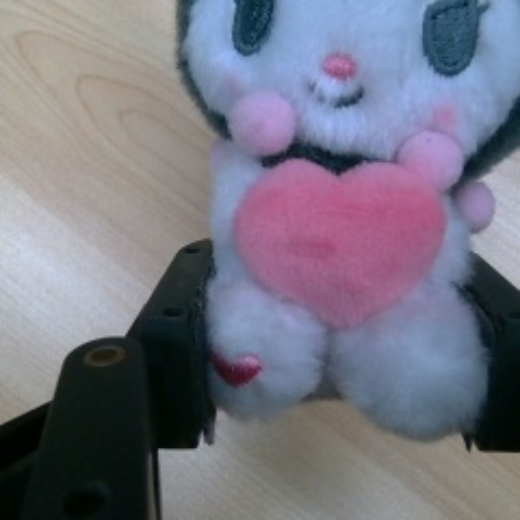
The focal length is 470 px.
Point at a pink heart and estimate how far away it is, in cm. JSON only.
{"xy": [339, 235], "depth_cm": 6.8}
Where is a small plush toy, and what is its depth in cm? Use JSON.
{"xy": [371, 98], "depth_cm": 6.8}
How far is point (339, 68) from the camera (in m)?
0.066
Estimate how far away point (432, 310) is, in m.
0.072
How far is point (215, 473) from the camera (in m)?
0.174
